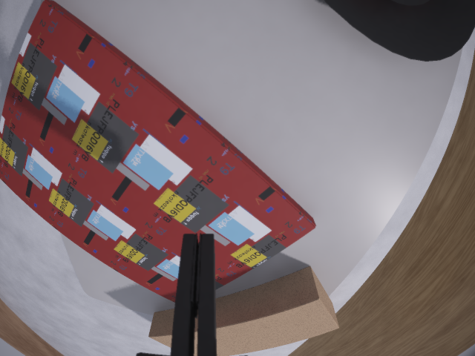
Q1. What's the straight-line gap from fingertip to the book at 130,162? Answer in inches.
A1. 2.5 inches

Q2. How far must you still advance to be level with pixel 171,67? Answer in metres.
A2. 0.049 metres

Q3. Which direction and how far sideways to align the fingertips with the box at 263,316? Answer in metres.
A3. Right: 0.045 metres

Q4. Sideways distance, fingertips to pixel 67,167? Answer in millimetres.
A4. Left: 94 millimetres

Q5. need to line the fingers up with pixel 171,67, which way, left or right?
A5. Left

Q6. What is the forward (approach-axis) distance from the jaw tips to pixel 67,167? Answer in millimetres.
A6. 42 millimetres

